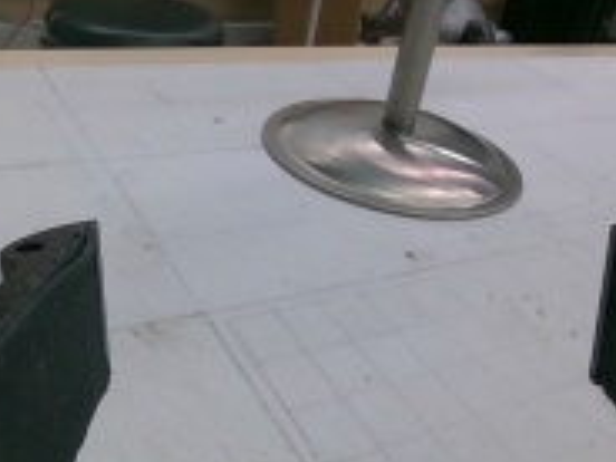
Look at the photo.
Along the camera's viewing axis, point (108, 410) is 21.6 cm out.
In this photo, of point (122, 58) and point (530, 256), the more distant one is point (122, 58).
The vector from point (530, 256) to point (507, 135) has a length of 15.6 cm.
